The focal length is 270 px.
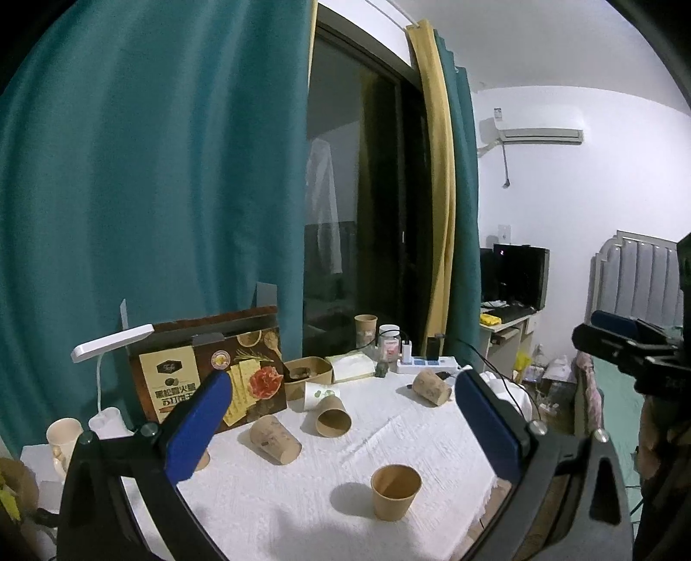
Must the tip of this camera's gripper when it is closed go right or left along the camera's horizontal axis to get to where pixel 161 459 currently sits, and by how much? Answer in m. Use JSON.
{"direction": "left", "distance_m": 0.054}

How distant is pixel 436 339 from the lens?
2.503ft

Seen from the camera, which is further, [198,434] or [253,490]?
[253,490]

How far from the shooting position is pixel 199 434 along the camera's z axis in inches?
2.98

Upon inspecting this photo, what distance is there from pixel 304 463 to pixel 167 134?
2.341 feet

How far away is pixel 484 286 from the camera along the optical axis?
164.0cm

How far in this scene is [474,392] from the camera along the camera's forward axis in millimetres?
89

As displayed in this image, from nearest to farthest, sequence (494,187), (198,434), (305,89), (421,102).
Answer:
1. (198,434)
2. (305,89)
3. (421,102)
4. (494,187)

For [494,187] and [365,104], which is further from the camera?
[494,187]

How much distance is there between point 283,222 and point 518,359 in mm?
1892

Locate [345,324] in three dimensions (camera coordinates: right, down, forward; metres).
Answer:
(0.020, 0.161, 1.411)

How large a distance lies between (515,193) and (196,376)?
2379 mm

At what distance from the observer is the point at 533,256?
1507 millimetres

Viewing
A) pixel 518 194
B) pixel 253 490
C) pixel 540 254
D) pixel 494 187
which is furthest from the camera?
pixel 494 187

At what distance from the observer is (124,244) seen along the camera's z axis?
388mm

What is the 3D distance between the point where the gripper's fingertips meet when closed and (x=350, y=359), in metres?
0.633

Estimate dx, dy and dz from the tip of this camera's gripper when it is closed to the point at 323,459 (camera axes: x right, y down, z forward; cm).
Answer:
(-3.5, 27.7, 30.1)

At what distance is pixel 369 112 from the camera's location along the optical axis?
1104 millimetres

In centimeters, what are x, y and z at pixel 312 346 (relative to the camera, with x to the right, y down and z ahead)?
(-13.6, 23.9, 120.6)

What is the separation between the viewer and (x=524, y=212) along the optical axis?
1.720m

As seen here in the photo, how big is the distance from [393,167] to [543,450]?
138.9 cm

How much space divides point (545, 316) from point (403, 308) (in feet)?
4.498

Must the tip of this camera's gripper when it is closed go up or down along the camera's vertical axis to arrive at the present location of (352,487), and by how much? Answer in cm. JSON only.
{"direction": "down", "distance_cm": 28.9}

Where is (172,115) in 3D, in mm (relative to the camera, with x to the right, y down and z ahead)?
(-361, -381, 382)

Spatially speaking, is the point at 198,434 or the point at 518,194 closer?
the point at 198,434

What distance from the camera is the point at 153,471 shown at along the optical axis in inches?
1.85

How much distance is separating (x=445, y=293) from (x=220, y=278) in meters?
0.985
